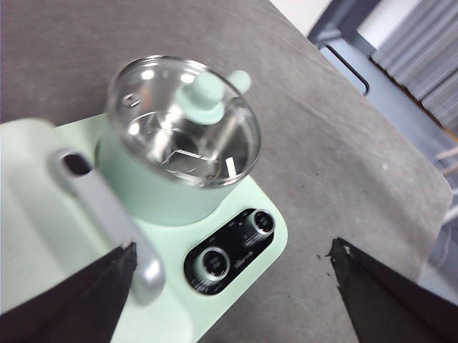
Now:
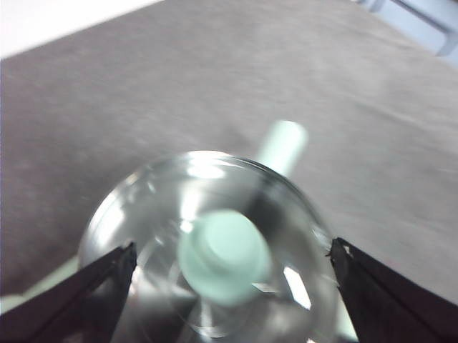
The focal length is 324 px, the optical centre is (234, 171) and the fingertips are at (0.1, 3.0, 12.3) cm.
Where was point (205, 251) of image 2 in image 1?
[196, 90]
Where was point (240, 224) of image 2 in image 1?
[218, 84]
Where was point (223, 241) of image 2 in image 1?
[209, 87]
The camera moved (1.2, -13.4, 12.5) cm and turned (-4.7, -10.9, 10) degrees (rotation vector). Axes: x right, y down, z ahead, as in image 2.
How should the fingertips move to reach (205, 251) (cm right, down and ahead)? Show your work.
Same point in image 1: (196, 90)
Lens distortion: small
Without the rotation = (196, 90) rotated by (4.7, 10.9, -10) degrees = (241, 65)
Shift in y = 65 - 251 = -186 px
Pixels from centre = 65 - 171 = -106 px
Depth = (focal length · move down - pixels from centre · move ahead) / shift = (324 · (-13.4) - (-106) · 12.5) / (-186) = (-4341.6 - (-1325)) / (-186) = -3016.6 / (-186) = 16.2 cm
Right of the camera = (x - centre x) · depth / focal length = (205 - 234) · 16.2 / 324 = -1.4 cm
Down from the camera = (y - centre y) · depth / focal length = (251 - 171) · 16.2 / 324 = 4.0 cm
From the fingertips = (right, down, depth) - fingertips = (-1.4, 4.0, 16.2) - (0.1, 3.0, 12.3) = (-1.5, 1.0, 3.9) cm
Between the fingers? no
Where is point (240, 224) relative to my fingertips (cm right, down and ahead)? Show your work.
Same point in image 1: (218, 84)
Lens distortion: small
Without the rotation = (218, 84) rotated by (4.7, 10.9, -10) degrees = (262, 53)
Shift in y = 53 - 224 = -171 px
Pixels from centre = 53 - 171 = -118 px
Depth = (focal length · move down - pixels from centre · move ahead) / shift = (324 · (-13.4) - (-118) · 12.5) / (-171) = (-4341.6 - (-1475)) / (-171) = -2866.6 / (-171) = 16.8 cm
Right of the camera = (x - centre x) · depth / focal length = (240 - 234) · 16.8 / 324 = 0.3 cm
Down from the camera = (y - centre y) · depth / focal length = (224 - 171) · 16.8 / 324 = 2.7 cm
From the fingertips = (right, down, depth) - fingertips = (0.3, 2.7, 16.8) - (0.1, 3.0, 12.3) = (0.2, -0.3, 4.5) cm
Between the fingers? no
